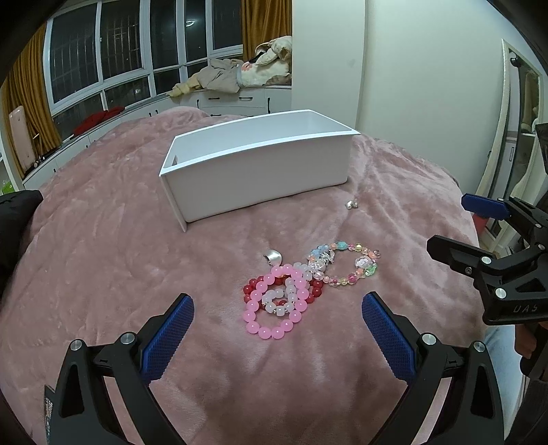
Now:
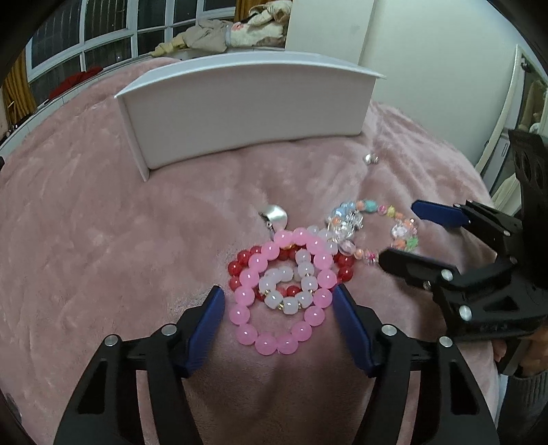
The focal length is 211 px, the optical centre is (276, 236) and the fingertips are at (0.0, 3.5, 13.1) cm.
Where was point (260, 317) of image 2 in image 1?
[262, 317]
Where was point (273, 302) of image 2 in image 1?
[270, 309]
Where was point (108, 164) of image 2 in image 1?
[151, 216]
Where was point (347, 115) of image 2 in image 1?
[332, 170]
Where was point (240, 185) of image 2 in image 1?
[250, 236]
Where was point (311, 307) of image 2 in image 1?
[293, 311]
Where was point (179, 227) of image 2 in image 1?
[210, 266]
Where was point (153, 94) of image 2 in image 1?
[187, 172]
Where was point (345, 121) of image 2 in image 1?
[331, 175]
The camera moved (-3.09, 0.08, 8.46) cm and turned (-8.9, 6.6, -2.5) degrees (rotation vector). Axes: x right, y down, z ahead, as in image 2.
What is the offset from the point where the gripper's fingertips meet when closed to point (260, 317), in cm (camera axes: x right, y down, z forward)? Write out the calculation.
In image 1: (262, 317)
Lens distortion: too large to triangulate
Depth: about 11.2 cm
Right of the camera: about -0.9 cm
Down from the camera: about 4.5 cm
From the fingertips = (right, down, depth) - fingertips = (-0.9, 4.5, 11.2) - (0.0, 3.5, 13.1) = (-0.9, 1.0, -1.9) cm
Would closing now pinch that exact spot? yes
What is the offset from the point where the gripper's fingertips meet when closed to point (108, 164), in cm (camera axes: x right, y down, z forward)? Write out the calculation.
In image 1: (151, 216)
Lens distortion: too large to triangulate
Depth: about 18.5 cm
Right of the camera: about -20.5 cm
Down from the camera: about -8.7 cm
From the fingertips = (right, down, depth) - fingertips = (-20.5, -8.7, 18.5) - (0.0, 3.5, 13.1) = (-20.5, -12.2, 5.4) cm
Would closing now pinch that exact spot? no
